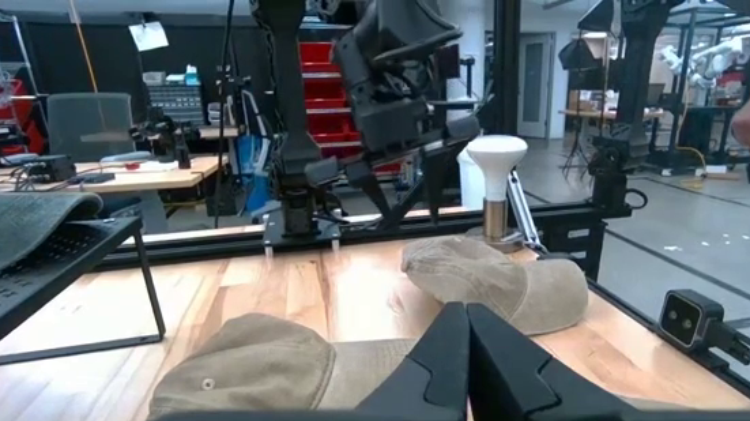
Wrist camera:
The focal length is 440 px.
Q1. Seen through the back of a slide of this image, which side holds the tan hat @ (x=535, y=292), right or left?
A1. Left

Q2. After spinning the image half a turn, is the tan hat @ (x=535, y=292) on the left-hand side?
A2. Yes

